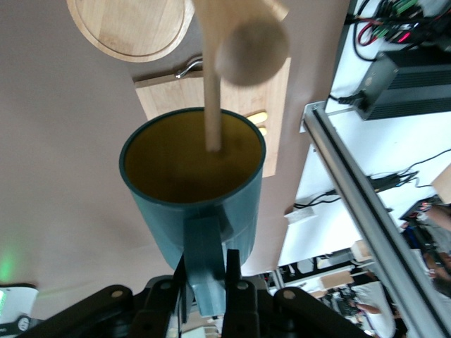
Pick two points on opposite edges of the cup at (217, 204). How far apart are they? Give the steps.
True span ≈ 11.5 cm
Edge pixels: (169, 113), (246, 259)
Apparent span = √((246 − 169)² + (259 − 113)²) = 165 px
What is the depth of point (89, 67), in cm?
36.9
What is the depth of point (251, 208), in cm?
16.0
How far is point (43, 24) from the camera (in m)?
0.315
